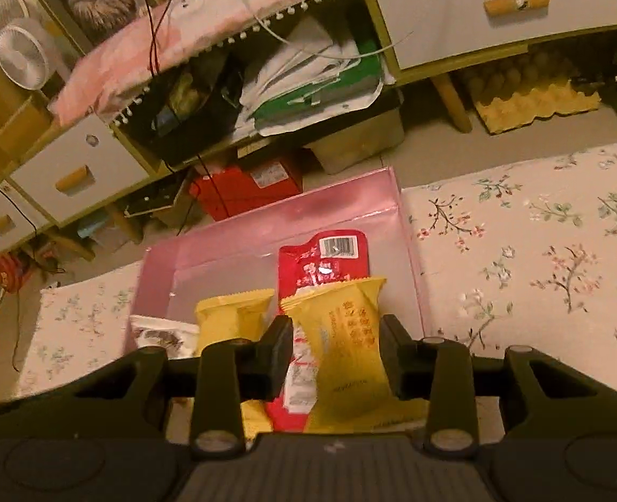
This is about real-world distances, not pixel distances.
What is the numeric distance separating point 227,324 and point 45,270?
4.073ft

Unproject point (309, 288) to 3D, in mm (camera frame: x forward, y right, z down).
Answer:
(304, 1, 29)

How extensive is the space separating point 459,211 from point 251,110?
0.504m

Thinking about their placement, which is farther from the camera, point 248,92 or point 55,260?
point 55,260

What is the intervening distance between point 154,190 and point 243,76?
0.328m

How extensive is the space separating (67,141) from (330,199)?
2.232ft

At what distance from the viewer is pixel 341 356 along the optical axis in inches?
8.41

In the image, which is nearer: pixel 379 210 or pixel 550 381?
pixel 550 381

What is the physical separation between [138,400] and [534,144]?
807mm

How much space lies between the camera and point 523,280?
9.74 inches

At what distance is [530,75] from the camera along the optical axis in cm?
72.4

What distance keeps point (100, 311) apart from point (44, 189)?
0.601 m

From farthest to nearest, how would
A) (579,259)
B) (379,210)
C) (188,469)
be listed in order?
(379,210)
(579,259)
(188,469)

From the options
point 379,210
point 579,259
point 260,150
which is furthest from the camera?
point 260,150

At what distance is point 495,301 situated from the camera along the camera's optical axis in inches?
9.82

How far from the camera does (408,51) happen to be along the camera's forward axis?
58.9 cm

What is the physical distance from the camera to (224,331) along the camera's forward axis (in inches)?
10.54

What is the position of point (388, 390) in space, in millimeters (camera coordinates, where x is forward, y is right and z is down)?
(199, 41, 74)

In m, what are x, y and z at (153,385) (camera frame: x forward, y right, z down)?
(0.075, -0.032, 0.028)

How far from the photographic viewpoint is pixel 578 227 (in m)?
0.248

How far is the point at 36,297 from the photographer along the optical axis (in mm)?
1139

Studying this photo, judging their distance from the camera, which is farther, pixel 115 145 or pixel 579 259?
pixel 115 145

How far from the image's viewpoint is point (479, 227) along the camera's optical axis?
11.27 inches
